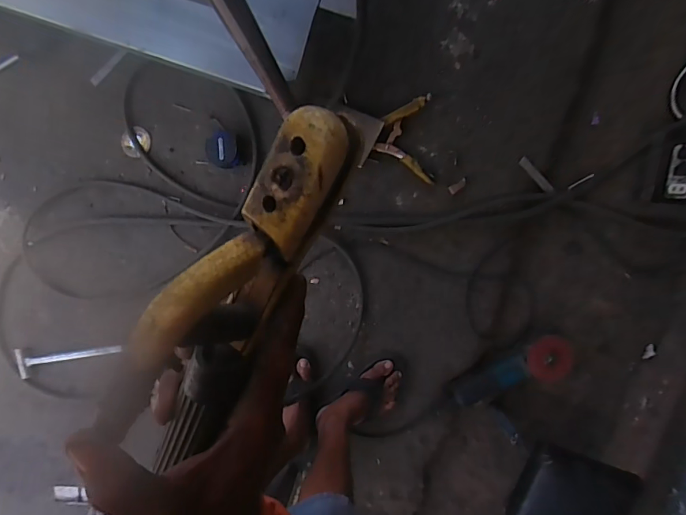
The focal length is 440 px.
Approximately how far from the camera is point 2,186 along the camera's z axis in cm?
103.0

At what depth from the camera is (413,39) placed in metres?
0.966

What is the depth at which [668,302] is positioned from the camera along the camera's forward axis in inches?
40.62

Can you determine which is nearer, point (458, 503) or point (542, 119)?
point (542, 119)

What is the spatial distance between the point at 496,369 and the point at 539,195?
1.323 feet

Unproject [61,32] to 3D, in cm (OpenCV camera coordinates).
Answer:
(-62.6, -49.5, 98.0)

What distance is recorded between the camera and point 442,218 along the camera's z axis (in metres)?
0.988

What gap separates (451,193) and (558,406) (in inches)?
22.46

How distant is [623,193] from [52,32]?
1.299m

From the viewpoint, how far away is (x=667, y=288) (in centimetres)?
102.4

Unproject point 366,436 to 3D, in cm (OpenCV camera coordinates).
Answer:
(5.4, 42.0, 99.3)

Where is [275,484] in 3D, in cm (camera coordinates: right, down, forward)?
(-15.7, 52.9, 96.5)

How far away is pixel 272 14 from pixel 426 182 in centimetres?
43.4

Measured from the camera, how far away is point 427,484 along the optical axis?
1.059m

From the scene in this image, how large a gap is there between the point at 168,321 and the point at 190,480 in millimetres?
96

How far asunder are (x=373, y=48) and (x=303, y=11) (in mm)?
211

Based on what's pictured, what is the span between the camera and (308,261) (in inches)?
39.44

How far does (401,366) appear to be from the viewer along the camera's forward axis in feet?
3.332

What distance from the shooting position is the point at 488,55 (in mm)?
943
